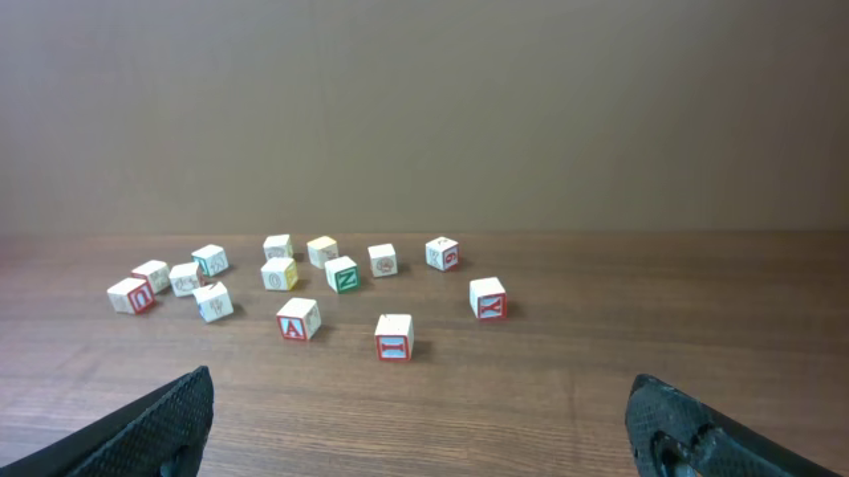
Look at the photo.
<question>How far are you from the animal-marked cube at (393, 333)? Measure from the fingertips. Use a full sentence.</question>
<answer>The animal-marked cube at (393, 333) is located 29 centimetres from the end effector's fingertips.</answer>
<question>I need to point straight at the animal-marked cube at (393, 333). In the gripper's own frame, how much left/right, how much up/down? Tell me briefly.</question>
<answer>Move the gripper 3 centimetres left and 16 centimetres down.</answer>
